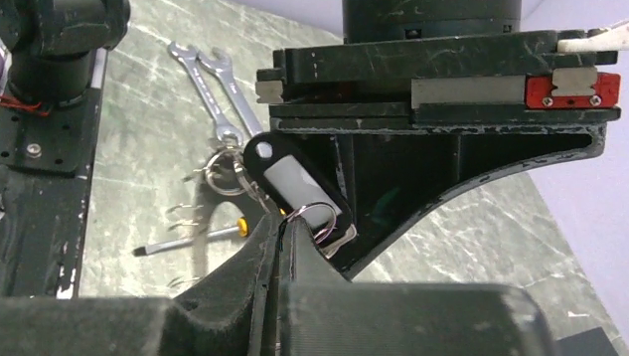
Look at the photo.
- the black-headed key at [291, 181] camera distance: 6.0 in
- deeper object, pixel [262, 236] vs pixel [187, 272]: pixel [187, 272]
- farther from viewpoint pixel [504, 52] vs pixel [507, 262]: pixel [507, 262]
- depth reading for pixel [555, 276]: 25.1 in
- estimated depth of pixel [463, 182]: 5.4 in
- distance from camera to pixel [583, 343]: 21.3 in
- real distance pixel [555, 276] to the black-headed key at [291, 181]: 24.5 in
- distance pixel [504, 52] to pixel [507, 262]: 22.1 in
